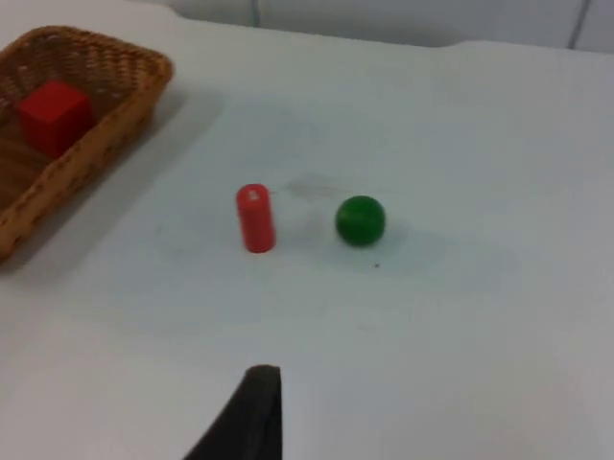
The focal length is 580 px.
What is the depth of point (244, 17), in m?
0.81
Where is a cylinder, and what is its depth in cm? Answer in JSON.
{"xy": [255, 219], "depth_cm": 48.7}
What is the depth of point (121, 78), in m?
0.65
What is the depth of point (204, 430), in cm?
41.3
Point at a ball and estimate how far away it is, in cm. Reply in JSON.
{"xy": [360, 221], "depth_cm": 49.7}
